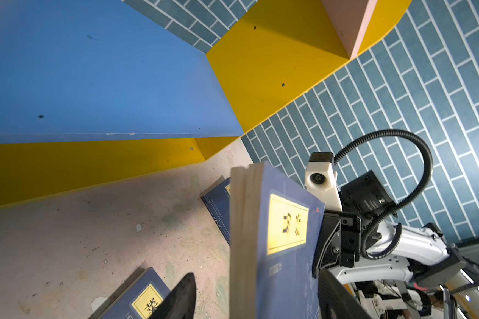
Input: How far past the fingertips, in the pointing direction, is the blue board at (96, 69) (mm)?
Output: 150 mm.
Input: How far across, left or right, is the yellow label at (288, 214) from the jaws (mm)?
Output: 21 mm to the right.
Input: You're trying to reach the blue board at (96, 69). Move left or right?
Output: Left.
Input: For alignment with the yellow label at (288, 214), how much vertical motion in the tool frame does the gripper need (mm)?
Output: 12 mm up.
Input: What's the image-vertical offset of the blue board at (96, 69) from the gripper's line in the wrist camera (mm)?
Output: 91 mm up.
